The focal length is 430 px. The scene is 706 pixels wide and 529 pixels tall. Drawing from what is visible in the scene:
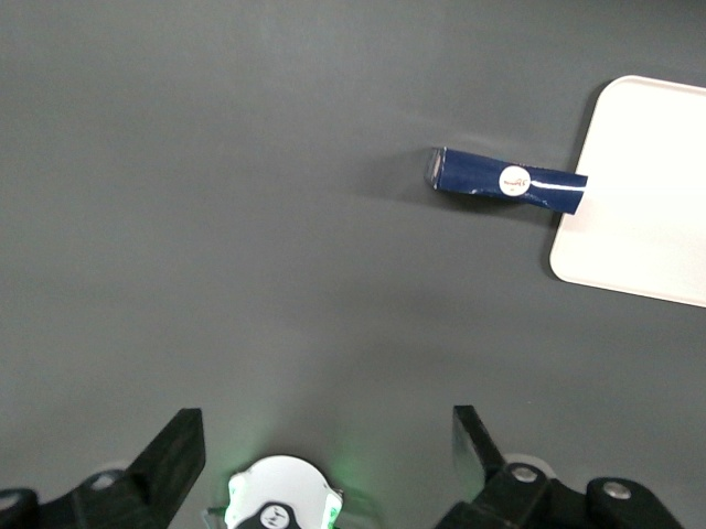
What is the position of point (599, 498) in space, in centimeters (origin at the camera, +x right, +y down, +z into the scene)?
(5.2, 4.9, 9.1)

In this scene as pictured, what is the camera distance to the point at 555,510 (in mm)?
98

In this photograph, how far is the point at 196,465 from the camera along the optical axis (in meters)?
0.144

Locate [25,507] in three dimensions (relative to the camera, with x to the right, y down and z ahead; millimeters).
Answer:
(-73, 52, 94)

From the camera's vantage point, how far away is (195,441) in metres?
0.142

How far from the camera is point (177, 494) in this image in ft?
0.416

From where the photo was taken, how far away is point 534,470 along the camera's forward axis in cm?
10.3

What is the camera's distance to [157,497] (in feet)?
0.367

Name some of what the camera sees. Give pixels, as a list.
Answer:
- cookie box (505, 182)

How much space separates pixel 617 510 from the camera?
0.089 meters

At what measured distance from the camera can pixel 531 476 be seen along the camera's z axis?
100mm
